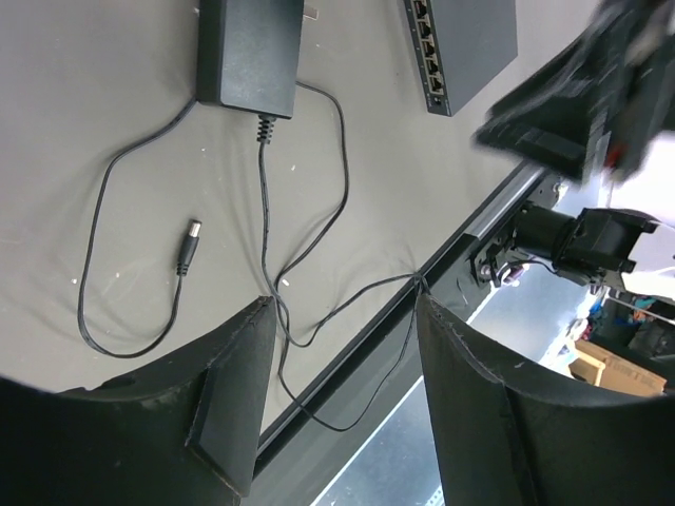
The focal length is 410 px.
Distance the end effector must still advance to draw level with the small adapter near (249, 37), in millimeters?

approx. 128 millimeters

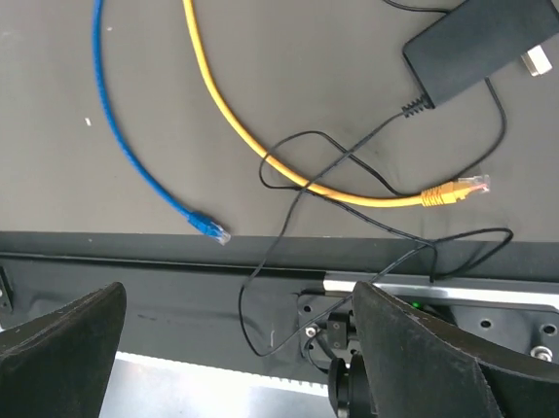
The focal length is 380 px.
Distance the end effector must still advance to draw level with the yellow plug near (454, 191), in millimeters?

approx. 110 millimeters

